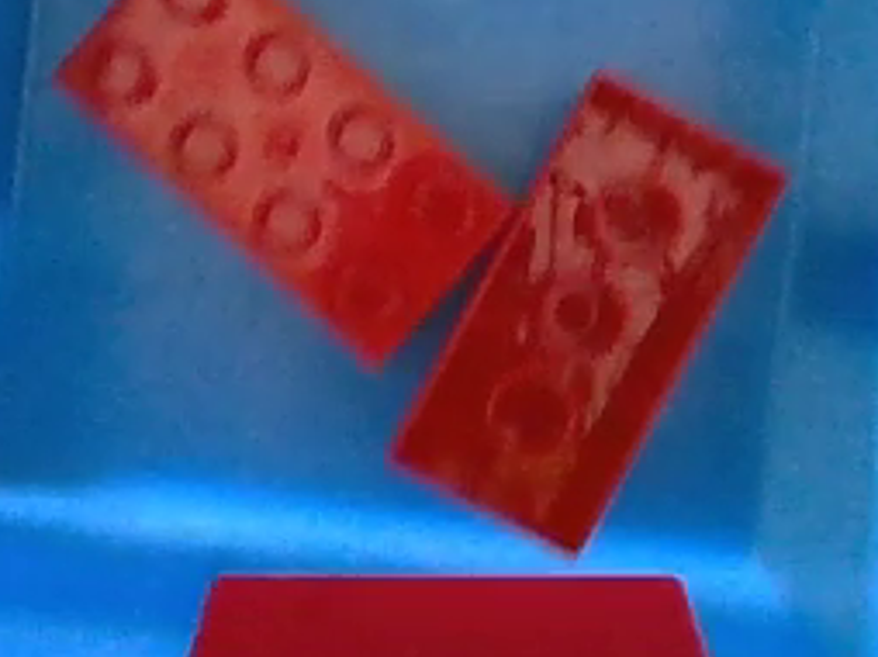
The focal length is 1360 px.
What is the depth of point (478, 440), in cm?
19.4
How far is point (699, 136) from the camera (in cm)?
19.3
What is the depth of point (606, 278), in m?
0.193
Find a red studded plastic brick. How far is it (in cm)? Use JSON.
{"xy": [205, 67], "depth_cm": 19.5}
